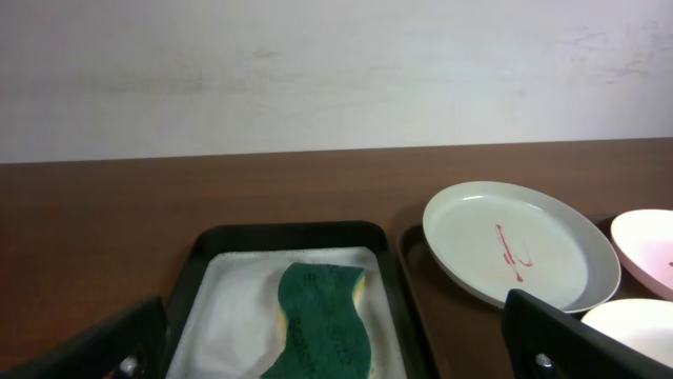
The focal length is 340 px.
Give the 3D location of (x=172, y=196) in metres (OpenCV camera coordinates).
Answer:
(-0.235, 0.009, 0.488)

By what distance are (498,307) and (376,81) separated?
0.412 m

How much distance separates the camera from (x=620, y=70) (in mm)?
624

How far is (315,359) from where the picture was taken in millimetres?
234

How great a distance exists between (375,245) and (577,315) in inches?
7.50

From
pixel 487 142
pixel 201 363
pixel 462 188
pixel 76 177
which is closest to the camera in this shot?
pixel 201 363

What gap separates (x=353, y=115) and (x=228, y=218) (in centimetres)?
29.7

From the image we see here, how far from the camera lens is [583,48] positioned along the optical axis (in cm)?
59.7

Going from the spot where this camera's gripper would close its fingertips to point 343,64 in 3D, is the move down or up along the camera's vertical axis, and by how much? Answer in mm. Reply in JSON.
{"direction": "up", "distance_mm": 243}

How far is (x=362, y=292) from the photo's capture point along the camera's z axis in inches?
12.40

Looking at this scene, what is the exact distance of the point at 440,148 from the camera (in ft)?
2.111

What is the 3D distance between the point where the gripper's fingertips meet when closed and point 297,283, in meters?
0.210

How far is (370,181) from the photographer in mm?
533

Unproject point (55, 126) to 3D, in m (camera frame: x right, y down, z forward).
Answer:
(-0.475, -0.107, 0.569)

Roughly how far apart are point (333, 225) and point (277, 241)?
0.064m

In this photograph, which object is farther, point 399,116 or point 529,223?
point 399,116

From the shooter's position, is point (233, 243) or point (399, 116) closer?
point (233, 243)

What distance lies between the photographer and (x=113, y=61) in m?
0.529

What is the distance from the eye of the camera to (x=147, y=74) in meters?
0.544

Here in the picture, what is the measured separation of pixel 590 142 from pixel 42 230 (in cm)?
92.0

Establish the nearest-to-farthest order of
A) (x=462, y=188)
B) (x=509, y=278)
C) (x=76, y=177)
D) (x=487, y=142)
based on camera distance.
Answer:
1. (x=509, y=278)
2. (x=462, y=188)
3. (x=76, y=177)
4. (x=487, y=142)

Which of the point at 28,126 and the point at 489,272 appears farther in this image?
the point at 28,126

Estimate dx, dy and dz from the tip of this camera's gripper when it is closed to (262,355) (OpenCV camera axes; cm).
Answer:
(-5.7, 9.4, 16.7)

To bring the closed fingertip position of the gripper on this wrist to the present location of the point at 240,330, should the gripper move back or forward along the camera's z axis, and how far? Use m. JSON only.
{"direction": "forward", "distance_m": 0.187}

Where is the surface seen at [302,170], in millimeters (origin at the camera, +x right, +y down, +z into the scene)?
(-57, -33, 565)

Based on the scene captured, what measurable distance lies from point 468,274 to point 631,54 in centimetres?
58.6

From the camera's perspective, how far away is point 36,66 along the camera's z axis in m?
0.521
